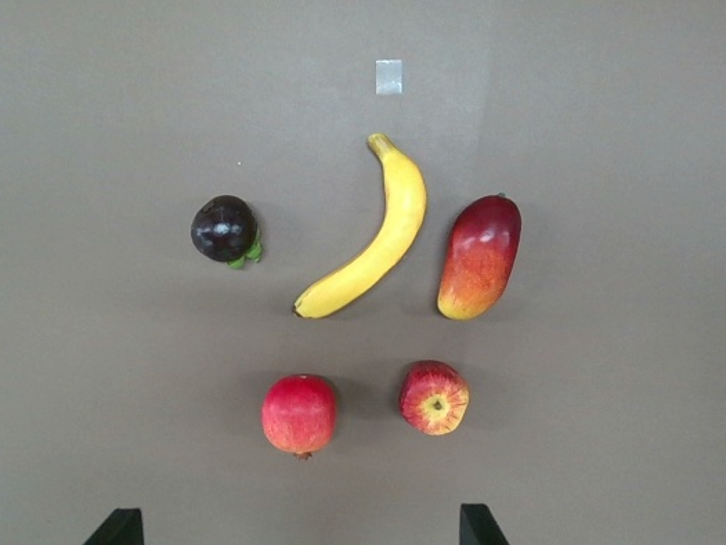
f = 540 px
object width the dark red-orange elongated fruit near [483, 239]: 0.06 metres
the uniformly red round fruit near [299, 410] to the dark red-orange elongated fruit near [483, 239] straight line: 0.23 metres
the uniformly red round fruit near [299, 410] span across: 0.07 metres
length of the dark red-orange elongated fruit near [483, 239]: 0.12 metres
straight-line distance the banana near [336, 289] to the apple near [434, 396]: 0.14 metres
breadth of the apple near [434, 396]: 0.06 metres
